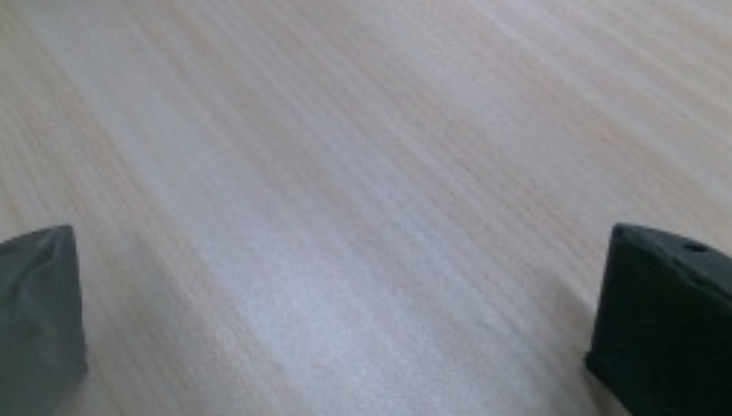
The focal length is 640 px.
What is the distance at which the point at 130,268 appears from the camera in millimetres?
106

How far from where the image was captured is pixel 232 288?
10.6cm

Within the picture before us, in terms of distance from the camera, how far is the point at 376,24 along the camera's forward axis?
140 mm

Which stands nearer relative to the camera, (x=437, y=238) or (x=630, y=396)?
(x=630, y=396)

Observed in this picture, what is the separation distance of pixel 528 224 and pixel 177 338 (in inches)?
2.56

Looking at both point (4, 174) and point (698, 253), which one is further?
point (4, 174)

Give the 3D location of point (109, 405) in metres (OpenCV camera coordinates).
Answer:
(-0.040, 0.031, 0.094)

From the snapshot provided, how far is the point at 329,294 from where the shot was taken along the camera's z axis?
108 millimetres

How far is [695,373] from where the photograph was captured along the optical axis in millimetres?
76

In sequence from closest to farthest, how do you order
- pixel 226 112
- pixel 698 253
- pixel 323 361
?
1. pixel 698 253
2. pixel 323 361
3. pixel 226 112

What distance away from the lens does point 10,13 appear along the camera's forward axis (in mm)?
132

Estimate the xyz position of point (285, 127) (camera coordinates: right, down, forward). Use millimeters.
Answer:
(-16, -16, 124)

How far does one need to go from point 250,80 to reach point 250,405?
6.5 cm

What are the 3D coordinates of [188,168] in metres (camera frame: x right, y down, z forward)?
(-0.033, -0.007, 0.117)

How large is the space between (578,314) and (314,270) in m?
0.045

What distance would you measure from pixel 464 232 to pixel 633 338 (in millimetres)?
38

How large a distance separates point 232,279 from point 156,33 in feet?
0.197

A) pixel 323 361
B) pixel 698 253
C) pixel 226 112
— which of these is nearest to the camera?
pixel 698 253

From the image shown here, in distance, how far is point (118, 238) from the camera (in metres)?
0.108

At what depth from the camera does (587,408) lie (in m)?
0.103

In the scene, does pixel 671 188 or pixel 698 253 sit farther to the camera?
pixel 671 188

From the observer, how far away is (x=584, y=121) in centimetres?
13.2

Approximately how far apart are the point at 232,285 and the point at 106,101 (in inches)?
1.90
